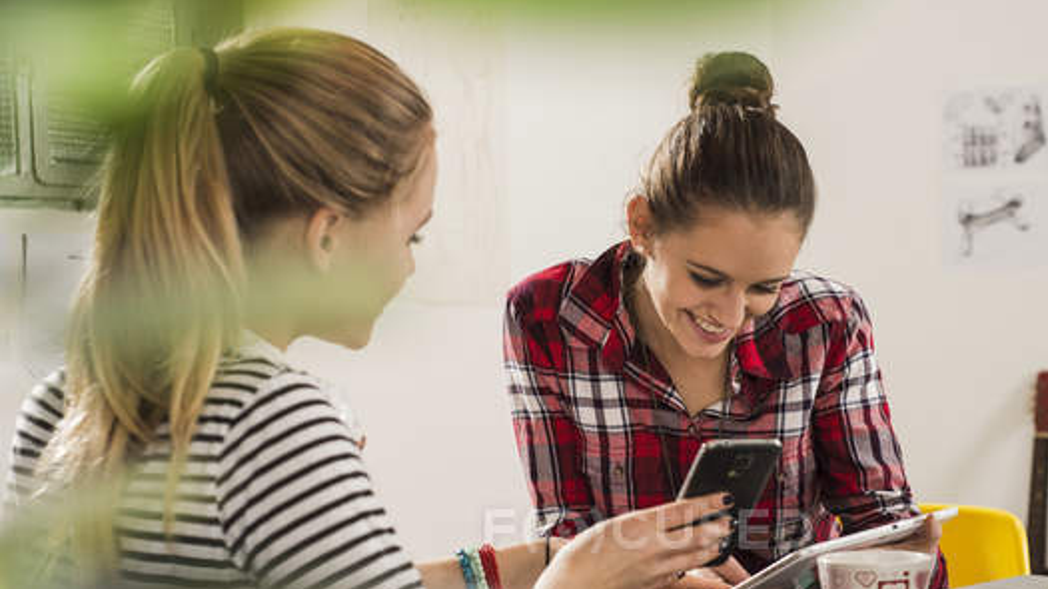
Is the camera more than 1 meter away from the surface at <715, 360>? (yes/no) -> Yes
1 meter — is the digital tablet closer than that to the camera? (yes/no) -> No
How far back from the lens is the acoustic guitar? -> Close to 4.4 meters.
